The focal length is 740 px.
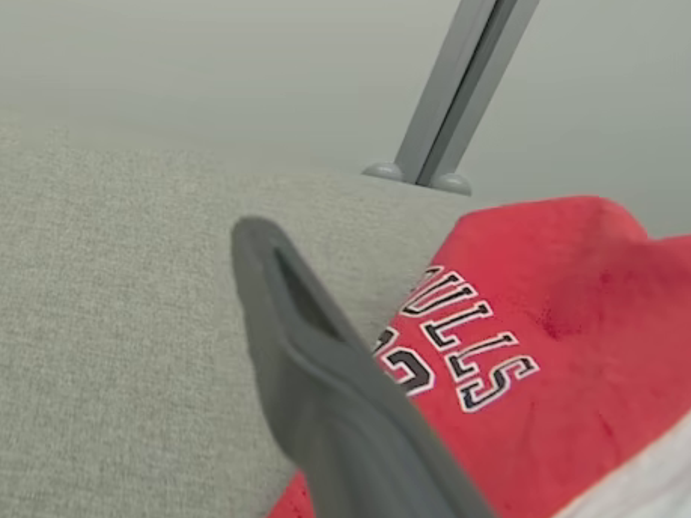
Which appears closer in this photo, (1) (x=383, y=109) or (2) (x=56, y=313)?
(2) (x=56, y=313)

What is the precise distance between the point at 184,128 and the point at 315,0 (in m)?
0.171

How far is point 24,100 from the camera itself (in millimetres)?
670

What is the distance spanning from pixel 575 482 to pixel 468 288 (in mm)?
78

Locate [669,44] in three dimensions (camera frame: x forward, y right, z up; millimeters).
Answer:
(745, 277, 192)

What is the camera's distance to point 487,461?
220 mm

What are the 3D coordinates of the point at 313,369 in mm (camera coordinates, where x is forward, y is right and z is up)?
(80, -3, -11)

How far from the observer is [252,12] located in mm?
660

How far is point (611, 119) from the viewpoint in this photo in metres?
0.782

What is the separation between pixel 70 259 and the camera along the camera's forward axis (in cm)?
29.1

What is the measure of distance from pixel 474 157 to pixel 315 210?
16.58 inches

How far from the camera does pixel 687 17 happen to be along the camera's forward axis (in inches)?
28.82

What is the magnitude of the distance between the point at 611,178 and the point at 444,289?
0.594 metres

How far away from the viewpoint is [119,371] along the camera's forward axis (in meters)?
0.252

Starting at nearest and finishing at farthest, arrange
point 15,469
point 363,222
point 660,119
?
point 15,469 → point 363,222 → point 660,119

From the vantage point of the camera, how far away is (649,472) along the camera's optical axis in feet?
0.687

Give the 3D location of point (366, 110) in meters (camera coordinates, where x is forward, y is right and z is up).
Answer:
(0.733, 0.019, 0.140)

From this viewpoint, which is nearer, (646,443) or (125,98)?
(646,443)

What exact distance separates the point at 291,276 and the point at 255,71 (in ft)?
2.064

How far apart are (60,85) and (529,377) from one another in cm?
56.8

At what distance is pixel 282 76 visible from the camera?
699mm

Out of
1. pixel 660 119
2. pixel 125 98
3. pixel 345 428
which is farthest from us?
pixel 660 119

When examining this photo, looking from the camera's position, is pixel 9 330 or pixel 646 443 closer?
pixel 646 443
